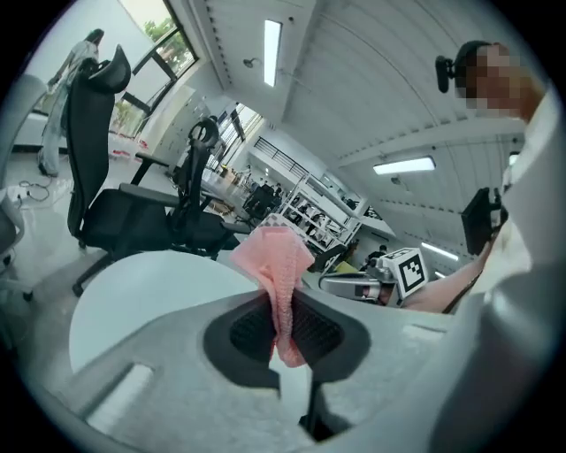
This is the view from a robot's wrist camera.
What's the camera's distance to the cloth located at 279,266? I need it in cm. 9.8 centimeters
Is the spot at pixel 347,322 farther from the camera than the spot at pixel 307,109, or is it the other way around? The spot at pixel 307,109
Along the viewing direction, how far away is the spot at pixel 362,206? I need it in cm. 360.9 centimeters
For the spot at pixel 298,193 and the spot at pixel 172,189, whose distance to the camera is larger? The spot at pixel 298,193
